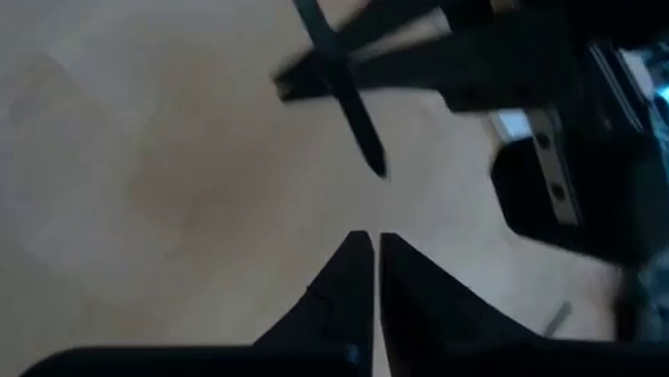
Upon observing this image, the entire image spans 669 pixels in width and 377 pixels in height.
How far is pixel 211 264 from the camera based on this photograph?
0.198 meters

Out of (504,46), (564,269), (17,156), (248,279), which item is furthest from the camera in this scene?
(564,269)

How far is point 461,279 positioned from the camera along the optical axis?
31.4 cm

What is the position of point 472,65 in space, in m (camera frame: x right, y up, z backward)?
(0.041, 0.037, -0.134)

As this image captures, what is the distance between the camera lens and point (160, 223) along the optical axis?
186 mm

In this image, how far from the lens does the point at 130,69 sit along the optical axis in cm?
18.5

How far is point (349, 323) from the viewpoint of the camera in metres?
0.063

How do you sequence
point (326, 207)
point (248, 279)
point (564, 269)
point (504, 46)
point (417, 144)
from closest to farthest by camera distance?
point (504, 46), point (248, 279), point (326, 207), point (417, 144), point (564, 269)

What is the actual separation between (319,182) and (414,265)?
0.164 m

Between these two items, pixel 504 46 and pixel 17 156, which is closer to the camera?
pixel 504 46

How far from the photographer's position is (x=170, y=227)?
0.188m

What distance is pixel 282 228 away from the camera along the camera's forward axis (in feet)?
0.735

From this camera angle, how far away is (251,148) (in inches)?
8.59

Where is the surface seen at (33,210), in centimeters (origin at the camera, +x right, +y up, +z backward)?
(-10.7, -0.8, -15.7)

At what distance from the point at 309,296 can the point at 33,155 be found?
14.0 cm

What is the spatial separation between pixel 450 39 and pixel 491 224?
242 mm

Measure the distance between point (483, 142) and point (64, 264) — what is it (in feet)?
0.967

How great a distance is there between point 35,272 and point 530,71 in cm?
17.7

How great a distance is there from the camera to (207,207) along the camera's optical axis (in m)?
0.200

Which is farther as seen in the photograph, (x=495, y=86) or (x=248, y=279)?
(x=248, y=279)

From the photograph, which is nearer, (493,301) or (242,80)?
(242,80)

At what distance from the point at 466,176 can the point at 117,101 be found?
9.57 inches

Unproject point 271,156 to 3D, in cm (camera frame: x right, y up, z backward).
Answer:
(-3.2, 1.6, -22.5)
